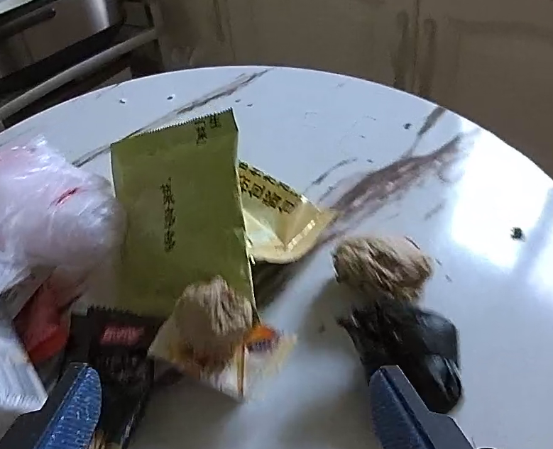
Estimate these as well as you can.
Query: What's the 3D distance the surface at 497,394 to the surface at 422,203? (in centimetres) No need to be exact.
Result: approx 12 cm
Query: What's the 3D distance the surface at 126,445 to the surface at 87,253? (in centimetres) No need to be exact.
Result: approx 9 cm
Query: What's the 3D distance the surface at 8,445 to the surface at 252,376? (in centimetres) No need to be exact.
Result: approx 10 cm
